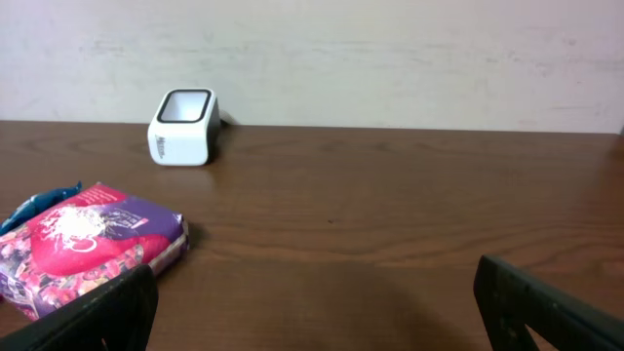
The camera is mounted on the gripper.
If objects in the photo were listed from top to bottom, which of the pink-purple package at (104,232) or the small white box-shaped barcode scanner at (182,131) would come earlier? The small white box-shaped barcode scanner
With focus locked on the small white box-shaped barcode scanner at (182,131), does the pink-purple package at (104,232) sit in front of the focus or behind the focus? In front of the focus
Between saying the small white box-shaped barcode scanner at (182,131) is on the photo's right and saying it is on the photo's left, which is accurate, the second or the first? The second
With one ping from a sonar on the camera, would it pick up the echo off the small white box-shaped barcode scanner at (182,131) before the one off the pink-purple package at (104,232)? No
